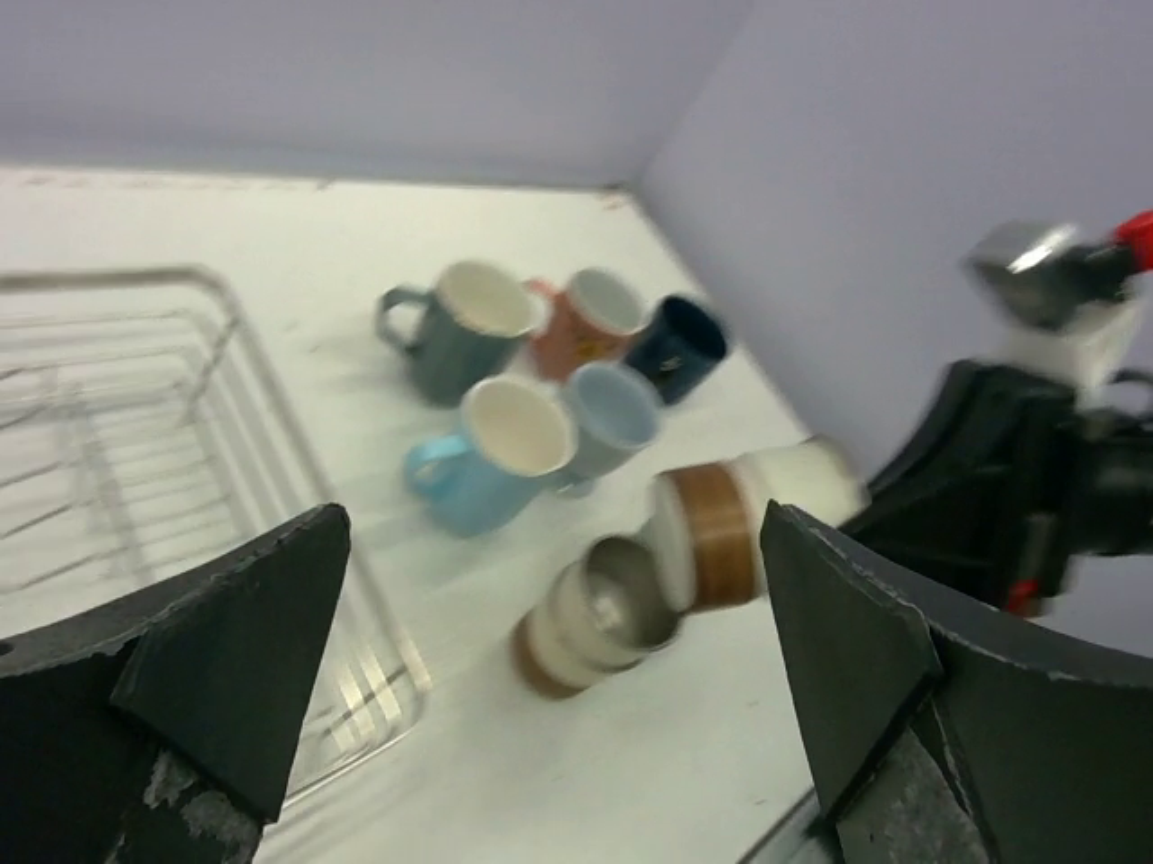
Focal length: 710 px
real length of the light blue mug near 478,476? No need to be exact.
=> A ruler laid along the light blue mug near 478,476 would read about 5 inches.
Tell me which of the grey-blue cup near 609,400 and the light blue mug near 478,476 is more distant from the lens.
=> Given the grey-blue cup near 609,400 and the light blue mug near 478,476, the farther one from the lens is the grey-blue cup.
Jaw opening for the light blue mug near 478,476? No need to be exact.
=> Width-wise, the light blue mug near 478,476 comes in at 3 inches.
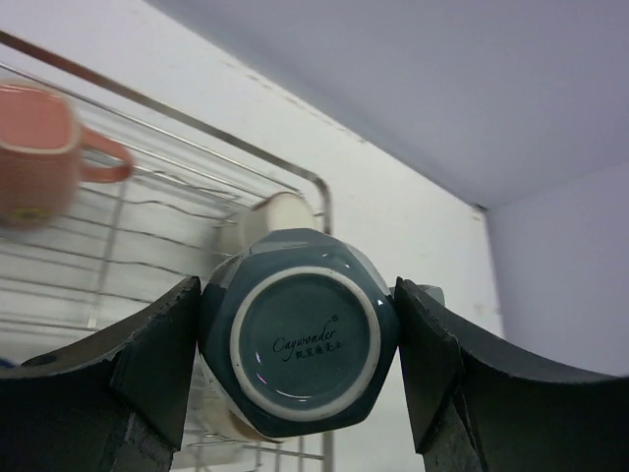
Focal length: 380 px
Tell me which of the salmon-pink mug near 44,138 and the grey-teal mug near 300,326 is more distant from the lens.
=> Given the salmon-pink mug near 44,138 and the grey-teal mug near 300,326, the farther one from the lens is the salmon-pink mug.
